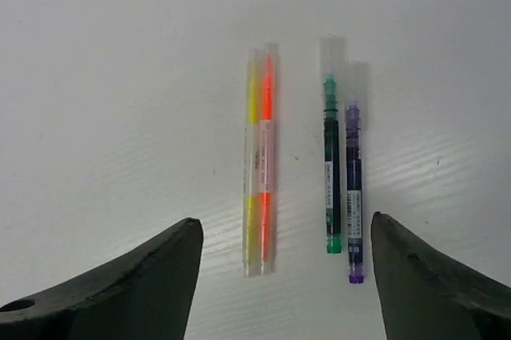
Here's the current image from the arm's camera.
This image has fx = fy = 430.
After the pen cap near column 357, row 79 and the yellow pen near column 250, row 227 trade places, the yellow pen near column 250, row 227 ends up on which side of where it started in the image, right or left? right
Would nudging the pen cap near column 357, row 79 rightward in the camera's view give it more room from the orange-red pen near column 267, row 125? yes
